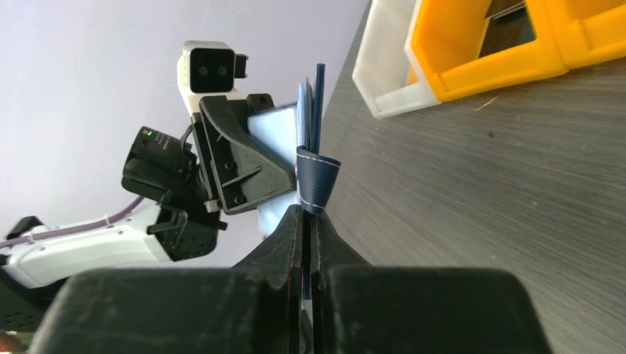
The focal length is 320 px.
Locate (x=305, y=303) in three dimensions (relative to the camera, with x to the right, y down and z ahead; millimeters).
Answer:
(-3, 43, 110)

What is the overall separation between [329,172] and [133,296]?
3.53 inches

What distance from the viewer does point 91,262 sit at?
0.379m

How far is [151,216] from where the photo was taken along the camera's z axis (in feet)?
1.225

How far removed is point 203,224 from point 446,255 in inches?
10.14

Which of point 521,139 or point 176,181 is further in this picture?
point 176,181

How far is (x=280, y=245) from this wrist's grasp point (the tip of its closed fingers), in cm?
5.6

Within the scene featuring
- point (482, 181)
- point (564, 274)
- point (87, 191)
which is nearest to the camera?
point (564, 274)

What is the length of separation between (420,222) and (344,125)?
0.298 m

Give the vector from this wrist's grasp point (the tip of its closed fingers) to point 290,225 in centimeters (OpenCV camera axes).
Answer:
(-0.6, 0.0, -3.4)

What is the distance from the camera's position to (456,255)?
0.290 meters

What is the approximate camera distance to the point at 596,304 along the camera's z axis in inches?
7.46

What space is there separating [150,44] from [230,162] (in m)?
0.518

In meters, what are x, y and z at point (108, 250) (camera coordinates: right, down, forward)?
(-0.242, 0.085, 0.372)

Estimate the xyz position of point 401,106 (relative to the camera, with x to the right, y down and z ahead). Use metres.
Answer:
(0.102, -0.085, 0.377)

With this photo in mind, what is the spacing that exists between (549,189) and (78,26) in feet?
2.518

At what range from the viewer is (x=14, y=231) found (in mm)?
389

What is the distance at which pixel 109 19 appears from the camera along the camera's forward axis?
0.599 metres

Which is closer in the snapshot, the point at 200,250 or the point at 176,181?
the point at 176,181

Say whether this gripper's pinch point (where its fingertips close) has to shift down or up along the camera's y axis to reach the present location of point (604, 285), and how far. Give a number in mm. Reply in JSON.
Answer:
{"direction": "down", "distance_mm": 47}

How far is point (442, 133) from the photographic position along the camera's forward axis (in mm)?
350

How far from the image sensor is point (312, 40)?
714 millimetres

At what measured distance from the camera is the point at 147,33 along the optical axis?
62.3 centimetres

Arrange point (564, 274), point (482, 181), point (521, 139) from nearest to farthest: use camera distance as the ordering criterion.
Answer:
point (564, 274)
point (521, 139)
point (482, 181)

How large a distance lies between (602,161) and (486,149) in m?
0.092

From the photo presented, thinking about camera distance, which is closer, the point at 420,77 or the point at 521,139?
the point at 521,139

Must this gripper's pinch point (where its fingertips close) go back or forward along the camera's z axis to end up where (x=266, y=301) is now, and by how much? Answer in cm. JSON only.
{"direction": "back", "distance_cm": 11.0}
